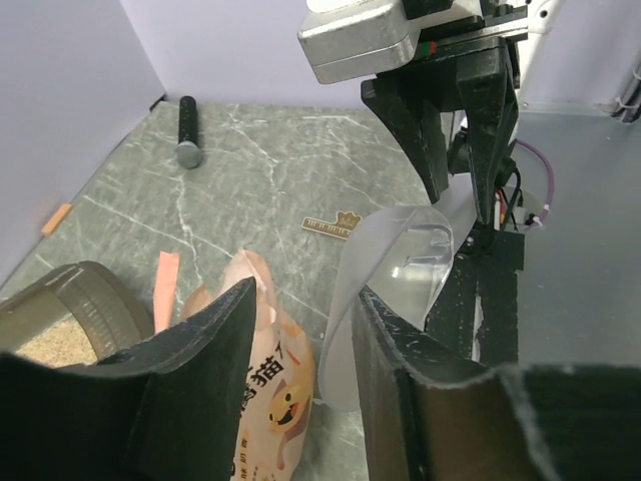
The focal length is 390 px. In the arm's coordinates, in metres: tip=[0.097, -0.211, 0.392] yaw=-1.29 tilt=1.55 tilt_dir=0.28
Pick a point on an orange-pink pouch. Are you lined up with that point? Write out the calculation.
Orange-pink pouch: pixel (268, 376)
Where the gripper would land if lowered straight down: (363, 463)
Gap right in the picture ~ -0.074 m
Gap up in the picture ~ 0.046 m
Picture right, in the arm's axes = (cos(yaw), sin(yaw)) = (cos(-1.29), sin(-1.29)) = (0.277, -0.961)
Picture up, in the arm's axes = (-sin(yaw), cos(yaw)) = (0.961, 0.277)
Move = gap right * picture right + gap up * picture up = -0.074 * (0.277, -0.961) + 0.046 * (0.961, 0.277) = (0.024, 0.084) m
Goal = tip + move = (0.097, -0.211) + (0.024, 0.084) = (0.121, -0.127) m
Length of the move = sqrt(0.024**2 + 0.084**2) = 0.087 m
Lined up (within 0.02 m)? 0.087 >= 0.02, so no
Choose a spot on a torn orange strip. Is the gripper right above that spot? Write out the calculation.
Torn orange strip: pixel (165, 286)
Where the gripper would land if lowered straight down: (363, 463)
Gap right in the picture ~ -0.109 m
Gap up in the picture ~ 0.059 m
Picture right, in the arm's axes = (cos(yaw), sin(yaw)) = (cos(-1.29), sin(-1.29)) = (0.277, -0.961)
Picture up, in the arm's axes = (-sin(yaw), cos(yaw)) = (0.961, 0.277)
Move = gap right * picture right + gap up * picture up = -0.109 * (0.277, -0.961) + 0.059 * (0.961, 0.277) = (0.027, 0.121) m
Goal = tip + move = (0.097, -0.211) + (0.027, 0.121) = (0.124, -0.090) m
Length of the move = sqrt(0.027**2 + 0.121**2) = 0.124 m
Lined up (within 0.02 m)? 0.124 >= 0.02, so no
